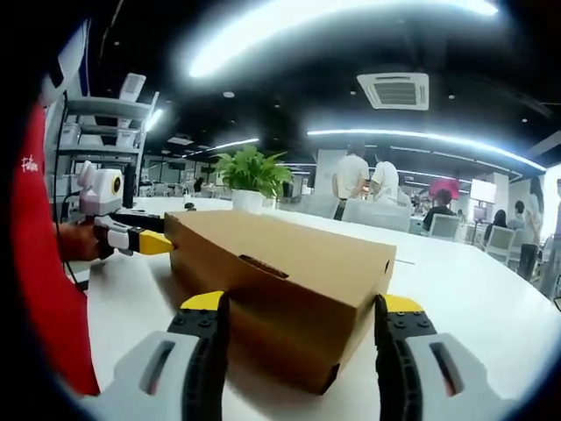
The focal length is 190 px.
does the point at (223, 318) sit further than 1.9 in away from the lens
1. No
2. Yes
2.
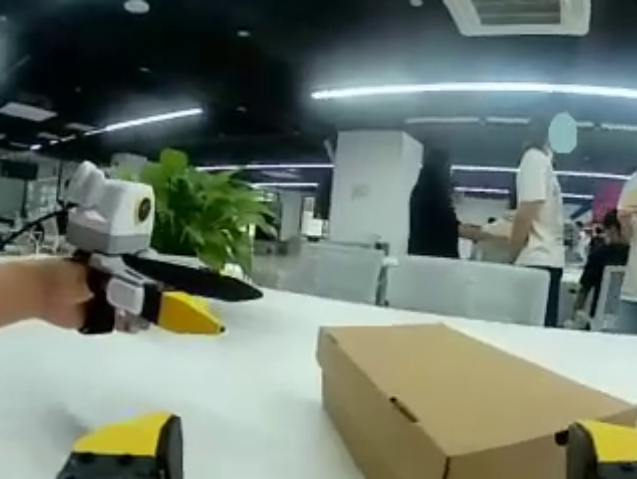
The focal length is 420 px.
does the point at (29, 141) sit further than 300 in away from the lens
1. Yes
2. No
2.
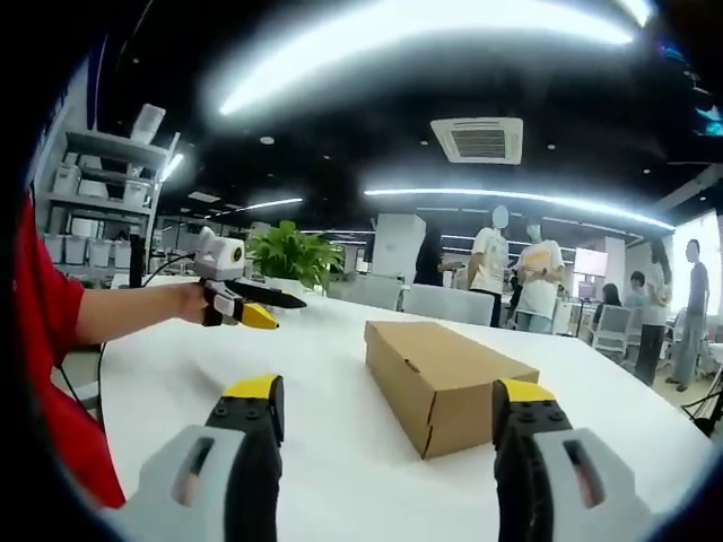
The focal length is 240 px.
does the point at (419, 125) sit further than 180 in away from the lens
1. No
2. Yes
1.
